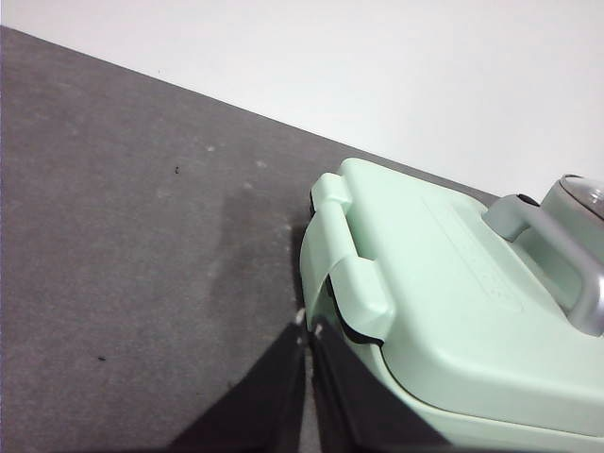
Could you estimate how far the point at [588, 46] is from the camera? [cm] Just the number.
71.1
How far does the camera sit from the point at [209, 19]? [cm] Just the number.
62.2
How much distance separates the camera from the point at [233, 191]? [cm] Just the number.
45.3
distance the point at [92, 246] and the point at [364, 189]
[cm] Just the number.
21.1
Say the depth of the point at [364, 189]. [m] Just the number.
0.355
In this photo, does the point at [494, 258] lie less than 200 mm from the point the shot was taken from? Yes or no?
No.
